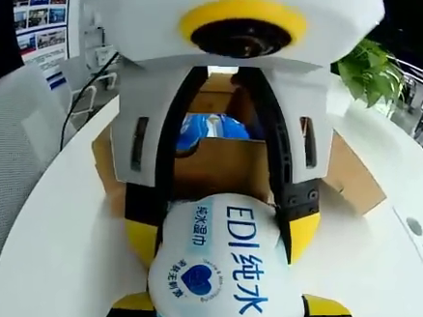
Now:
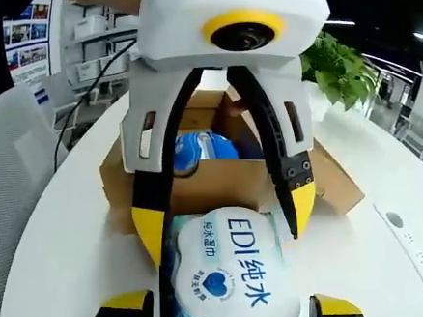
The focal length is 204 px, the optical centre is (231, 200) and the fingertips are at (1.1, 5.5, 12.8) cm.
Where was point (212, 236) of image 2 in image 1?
[205, 222]
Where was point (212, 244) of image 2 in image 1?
[203, 232]
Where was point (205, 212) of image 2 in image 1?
[201, 197]
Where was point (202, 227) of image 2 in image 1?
[194, 212]
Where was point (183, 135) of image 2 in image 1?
[192, 116]
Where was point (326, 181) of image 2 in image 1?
[346, 176]
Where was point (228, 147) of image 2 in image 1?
[240, 129]
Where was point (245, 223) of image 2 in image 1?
[247, 213]
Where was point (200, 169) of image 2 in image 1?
[202, 148]
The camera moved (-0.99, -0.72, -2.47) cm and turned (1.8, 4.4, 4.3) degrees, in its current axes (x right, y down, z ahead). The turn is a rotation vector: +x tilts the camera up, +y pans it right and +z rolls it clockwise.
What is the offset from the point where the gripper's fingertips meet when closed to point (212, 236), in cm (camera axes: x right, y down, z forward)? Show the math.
Same point in image 1: (205, 222)
Lens distortion: small
Corrected for the turn = (205, 222) rotated by (-1.8, -4.4, -4.3) degrees = (191, 231)
Disparity in x = 191 − 212 = -21 px
Pixels from centre = 191 − 231 = -40 px
Depth = (focal length × move right − pixels from centre × move ahead) / disparity = (204 × (-0.99) − (-40) × (-2.47)) / (-21) = (-201.96 − 98.8) / (-21) = -300.76 / (-21) = 14.3 cm
Right of the camera = (x − centre x) × depth / focal length = (212 − 231) × 14.3 / 204 = -1.3 cm
Down from the camera = (y − centre y) × depth / focal length = (236 − 200) × 14.3 / 204 = 2.5 cm
From the fingertips = (right, down, depth) − fingertips = (-1.3, 2.5, 14.3) − (1.1, 5.5, 12.8) = (-2.4, -3.0, 1.5) cm
Would the fingertips close on that exact spot? no
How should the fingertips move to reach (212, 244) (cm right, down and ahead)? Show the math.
Same point in image 1: (203, 232)
Lens distortion: small
Corrected for the turn = (203, 232) rotated by (-1.8, -4.4, -4.3) degrees = (189, 242)
Disparity in x = 189 − 212 = -23 px
Pixels from centre = 189 − 231 = -42 px
Depth = (focal length × move right − pixels from centre × move ahead) / disparity = (204 × (-0.99) − (-42) × (-2.47)) / (-23) = (-201.96 − 103.74) / (-23) = -305.7 / (-23) = 13.3 cm
Right of the camera = (x − centre x) × depth / focal length = (212 − 231) × 13.3 / 204 = -1.2 cm
Down from the camera = (y − centre y) × depth / focal length = (244 − 200) × 13.3 / 204 = 2.9 cm
From the fingertips = (right, down, depth) − fingertips = (-1.2, 2.9, 13.3) − (1.1, 5.5, 12.8) = (-2.3, -2.6, 0.5) cm
Would the fingertips close on that exact spot? no
